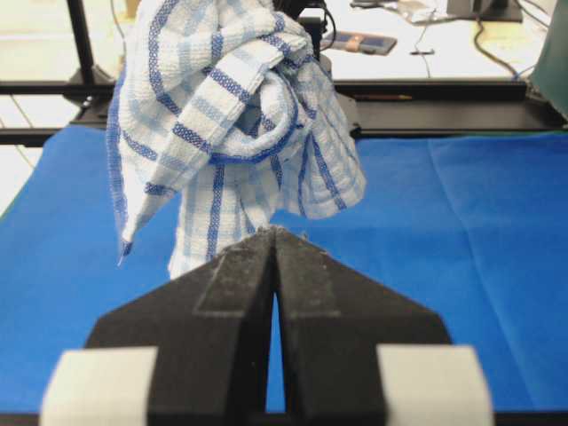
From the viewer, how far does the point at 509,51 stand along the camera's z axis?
3.851 feet

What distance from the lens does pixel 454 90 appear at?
0.920 metres

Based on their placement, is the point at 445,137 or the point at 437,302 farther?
the point at 445,137

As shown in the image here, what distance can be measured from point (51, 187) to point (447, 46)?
2.843 ft

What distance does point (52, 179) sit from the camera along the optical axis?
0.706 meters

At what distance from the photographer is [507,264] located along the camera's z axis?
0.578 meters

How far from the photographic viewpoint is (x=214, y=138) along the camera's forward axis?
9.69 inches

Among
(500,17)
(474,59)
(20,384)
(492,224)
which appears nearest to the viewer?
(20,384)

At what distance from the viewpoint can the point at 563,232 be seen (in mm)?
622

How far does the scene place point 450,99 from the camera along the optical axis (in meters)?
0.919

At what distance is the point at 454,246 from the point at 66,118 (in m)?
0.602

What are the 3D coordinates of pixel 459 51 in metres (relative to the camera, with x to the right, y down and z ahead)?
(0.366, -0.350, 1.181)

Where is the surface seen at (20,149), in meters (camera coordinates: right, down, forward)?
(-0.355, -0.099, 0.788)

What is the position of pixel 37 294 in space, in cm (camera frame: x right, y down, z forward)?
(-22.9, 6.8, 54.3)

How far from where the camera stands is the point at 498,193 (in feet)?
2.250

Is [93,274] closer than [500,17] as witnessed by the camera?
Yes

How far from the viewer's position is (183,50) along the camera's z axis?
0.800 feet

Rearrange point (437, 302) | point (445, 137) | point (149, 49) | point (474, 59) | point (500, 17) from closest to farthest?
point (149, 49) < point (437, 302) < point (445, 137) < point (474, 59) < point (500, 17)

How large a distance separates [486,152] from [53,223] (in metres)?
0.545

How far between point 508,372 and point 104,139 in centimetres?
57.7

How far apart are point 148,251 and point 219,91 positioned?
0.378 metres

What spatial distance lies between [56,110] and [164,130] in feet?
2.342

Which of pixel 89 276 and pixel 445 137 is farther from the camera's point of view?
pixel 445 137
